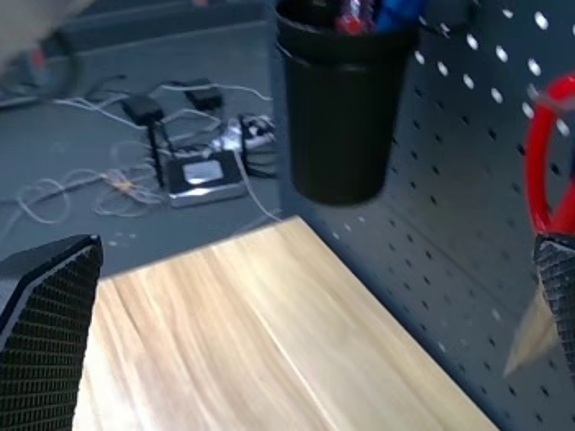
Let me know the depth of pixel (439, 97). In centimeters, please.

38.1 centimeters

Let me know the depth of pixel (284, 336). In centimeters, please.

52.9 centimeters

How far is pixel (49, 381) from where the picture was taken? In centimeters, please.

7.9 centimeters

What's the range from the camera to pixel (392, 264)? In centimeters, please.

52.5 centimeters

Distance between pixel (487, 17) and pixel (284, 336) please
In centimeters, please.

30.3 centimeters

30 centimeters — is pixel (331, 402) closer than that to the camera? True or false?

false

